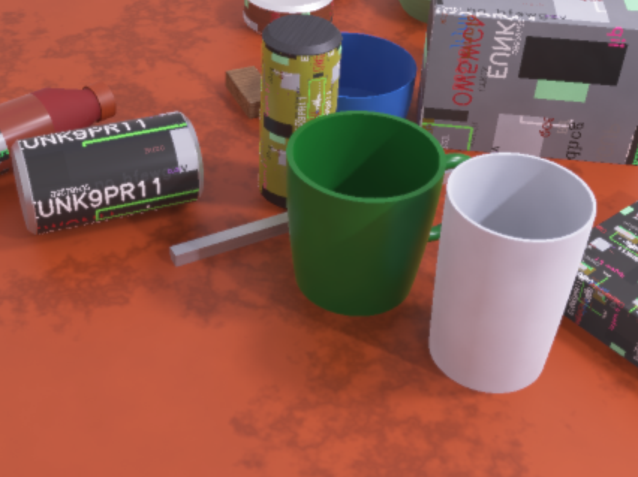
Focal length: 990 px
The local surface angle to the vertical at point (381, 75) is 8 deg.
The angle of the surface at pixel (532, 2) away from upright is 90 deg.
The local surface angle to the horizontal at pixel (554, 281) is 88 deg.
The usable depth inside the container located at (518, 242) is 12 centimeters.
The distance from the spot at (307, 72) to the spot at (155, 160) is 12 centimeters.
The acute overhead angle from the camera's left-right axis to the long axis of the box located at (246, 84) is 65 deg.
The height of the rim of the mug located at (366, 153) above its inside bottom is 9 centimeters.
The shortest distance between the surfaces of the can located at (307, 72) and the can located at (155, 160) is 4 centimeters.
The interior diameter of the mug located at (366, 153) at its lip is 9 centimeters.
